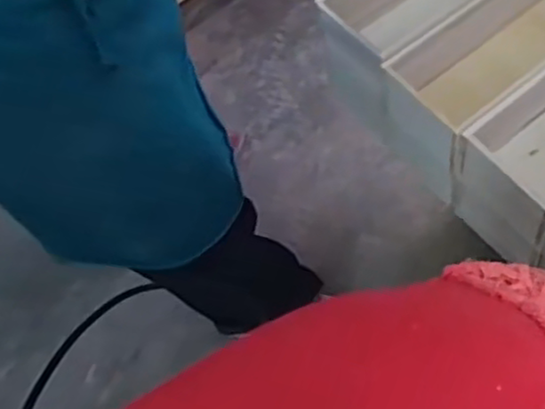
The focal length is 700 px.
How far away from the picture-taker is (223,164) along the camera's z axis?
37.73 inches

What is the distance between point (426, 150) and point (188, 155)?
32.4 cm

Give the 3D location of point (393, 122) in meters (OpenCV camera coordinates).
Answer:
(0.147, -0.100, 0.838)

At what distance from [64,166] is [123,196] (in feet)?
0.308

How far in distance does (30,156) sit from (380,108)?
431 millimetres

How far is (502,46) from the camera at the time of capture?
2.803ft

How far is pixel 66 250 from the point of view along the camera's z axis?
1080mm

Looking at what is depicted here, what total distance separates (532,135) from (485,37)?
0.151 m

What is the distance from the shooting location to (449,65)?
0.831m

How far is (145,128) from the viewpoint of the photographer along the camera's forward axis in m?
0.909

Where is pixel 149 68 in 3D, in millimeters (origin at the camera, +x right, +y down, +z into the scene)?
(-138, -158, 829)

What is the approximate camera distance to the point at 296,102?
1.554 metres

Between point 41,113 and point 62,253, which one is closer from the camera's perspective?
point 41,113

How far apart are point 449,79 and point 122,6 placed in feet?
1.273

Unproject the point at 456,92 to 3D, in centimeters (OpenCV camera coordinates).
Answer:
(22.5, -13.7, 82.9)

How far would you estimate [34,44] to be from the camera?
746 mm

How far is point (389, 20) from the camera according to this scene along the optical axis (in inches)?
35.42

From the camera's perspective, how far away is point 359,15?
864mm

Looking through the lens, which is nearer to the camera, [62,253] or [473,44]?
[473,44]

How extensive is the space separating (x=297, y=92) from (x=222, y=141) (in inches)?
25.14
